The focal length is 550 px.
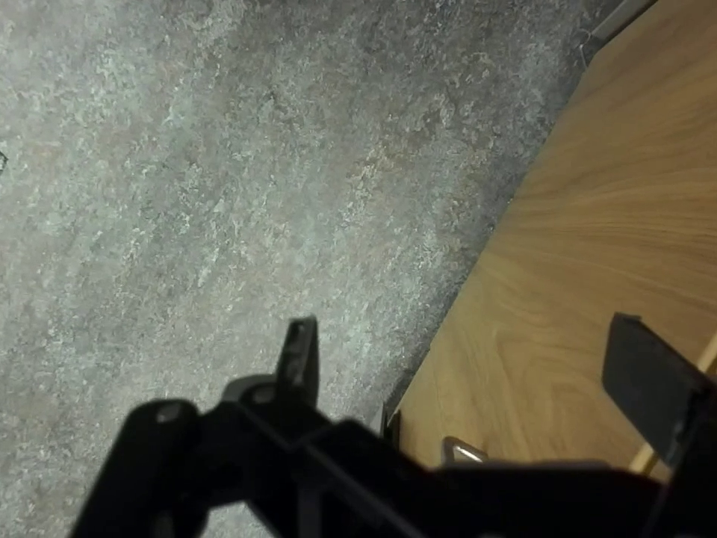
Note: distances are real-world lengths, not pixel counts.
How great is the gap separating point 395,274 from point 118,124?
20.39 inches

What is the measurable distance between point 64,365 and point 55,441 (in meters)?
0.138

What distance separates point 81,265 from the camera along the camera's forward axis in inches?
36.45

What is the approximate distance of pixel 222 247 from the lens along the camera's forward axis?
35.43 inches

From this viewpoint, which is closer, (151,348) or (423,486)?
(423,486)

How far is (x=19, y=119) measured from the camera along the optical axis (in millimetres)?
915

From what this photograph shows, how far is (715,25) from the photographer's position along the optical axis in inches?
18.81

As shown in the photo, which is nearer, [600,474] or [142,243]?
[600,474]

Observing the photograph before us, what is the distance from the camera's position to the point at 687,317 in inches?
12.75

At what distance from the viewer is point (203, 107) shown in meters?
0.884

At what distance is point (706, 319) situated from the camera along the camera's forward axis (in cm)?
30.9

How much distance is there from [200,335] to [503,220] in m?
0.521

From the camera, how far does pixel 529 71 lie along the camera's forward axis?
837 millimetres

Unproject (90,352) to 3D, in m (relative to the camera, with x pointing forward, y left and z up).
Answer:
(0.937, 0.460, -0.143)

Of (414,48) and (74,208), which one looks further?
(74,208)

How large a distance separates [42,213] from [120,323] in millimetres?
229

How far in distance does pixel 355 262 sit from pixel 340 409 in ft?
0.800

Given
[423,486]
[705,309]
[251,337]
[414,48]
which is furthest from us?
[251,337]

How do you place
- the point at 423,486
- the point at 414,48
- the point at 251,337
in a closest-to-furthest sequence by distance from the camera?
1. the point at 423,486
2. the point at 414,48
3. the point at 251,337

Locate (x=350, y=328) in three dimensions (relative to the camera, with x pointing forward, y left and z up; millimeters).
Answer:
(892, 13, -97)

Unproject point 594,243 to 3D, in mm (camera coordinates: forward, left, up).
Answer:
(481, -206, 22)

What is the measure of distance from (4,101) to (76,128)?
5.27 inches

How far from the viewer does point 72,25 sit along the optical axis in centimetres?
89.4
